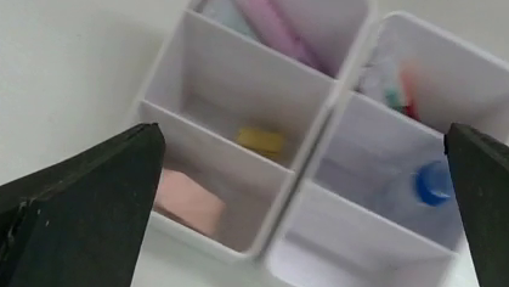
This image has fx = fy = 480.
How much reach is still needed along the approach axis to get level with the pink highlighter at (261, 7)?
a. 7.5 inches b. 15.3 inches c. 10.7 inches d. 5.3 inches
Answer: d. 5.3 inches
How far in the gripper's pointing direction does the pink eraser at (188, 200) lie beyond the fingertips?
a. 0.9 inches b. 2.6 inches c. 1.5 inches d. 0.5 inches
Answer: c. 1.5 inches
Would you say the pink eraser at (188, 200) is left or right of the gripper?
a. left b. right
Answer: a. left
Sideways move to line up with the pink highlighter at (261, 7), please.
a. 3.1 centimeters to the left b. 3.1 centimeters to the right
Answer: a. 3.1 centimeters to the left
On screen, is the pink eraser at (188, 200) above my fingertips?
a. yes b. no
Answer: b. no
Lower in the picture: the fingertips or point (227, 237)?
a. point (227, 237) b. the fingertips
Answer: a. point (227, 237)
